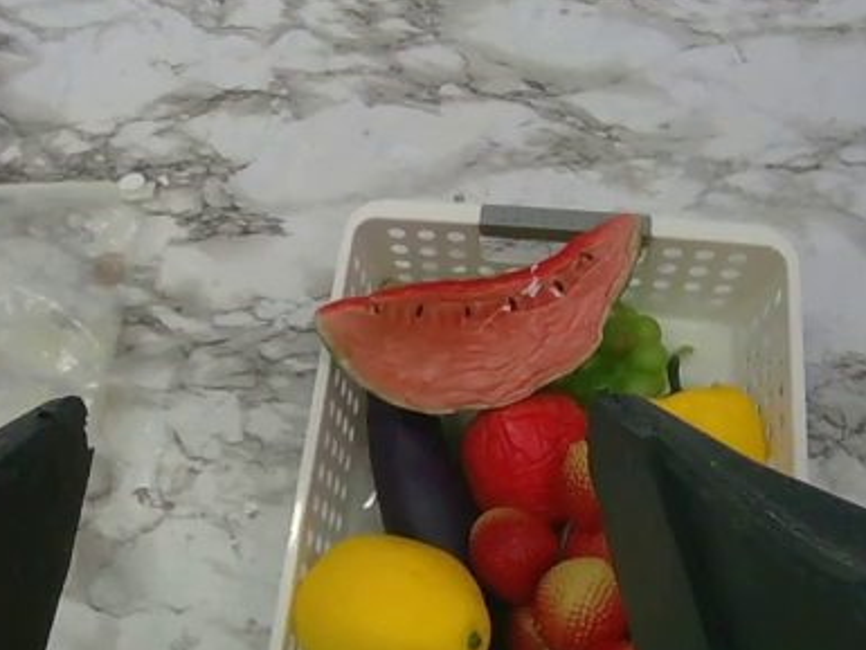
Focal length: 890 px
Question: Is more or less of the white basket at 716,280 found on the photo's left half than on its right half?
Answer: Less.

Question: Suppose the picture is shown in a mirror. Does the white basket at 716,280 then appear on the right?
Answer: No.

